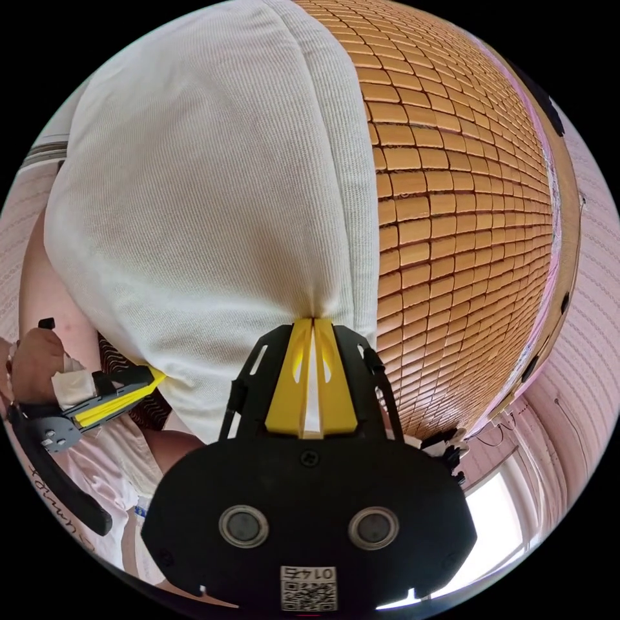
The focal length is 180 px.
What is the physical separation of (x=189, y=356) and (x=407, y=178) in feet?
0.865

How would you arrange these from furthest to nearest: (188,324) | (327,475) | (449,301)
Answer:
(449,301)
(188,324)
(327,475)

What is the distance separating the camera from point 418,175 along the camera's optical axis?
11.6 cm

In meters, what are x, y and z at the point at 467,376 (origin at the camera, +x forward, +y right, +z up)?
(0.296, 0.347, -0.130)

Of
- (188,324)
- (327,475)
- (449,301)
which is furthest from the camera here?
(449,301)

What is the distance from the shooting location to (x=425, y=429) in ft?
1.316

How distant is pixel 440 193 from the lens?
12.6cm

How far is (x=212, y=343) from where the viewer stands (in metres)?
0.151

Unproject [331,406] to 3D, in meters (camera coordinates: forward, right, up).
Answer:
(0.067, 0.008, -0.036)

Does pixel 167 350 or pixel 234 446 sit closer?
pixel 234 446

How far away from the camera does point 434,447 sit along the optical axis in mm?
411

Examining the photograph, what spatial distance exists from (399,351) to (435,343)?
6.7 cm

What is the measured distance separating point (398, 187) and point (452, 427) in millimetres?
762

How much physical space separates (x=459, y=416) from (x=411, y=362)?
1.548ft

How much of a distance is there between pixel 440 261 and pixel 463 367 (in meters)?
0.252

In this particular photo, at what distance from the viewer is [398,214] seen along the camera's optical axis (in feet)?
0.446

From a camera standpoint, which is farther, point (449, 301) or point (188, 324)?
point (449, 301)

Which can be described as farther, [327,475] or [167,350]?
[167,350]

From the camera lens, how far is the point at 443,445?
39.9 cm

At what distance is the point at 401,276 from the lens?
17.3 centimetres

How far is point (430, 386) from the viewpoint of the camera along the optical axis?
28.0 centimetres

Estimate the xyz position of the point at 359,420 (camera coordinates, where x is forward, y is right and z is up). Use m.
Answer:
(0.061, 0.018, -0.039)

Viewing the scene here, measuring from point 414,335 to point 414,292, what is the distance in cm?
6.4
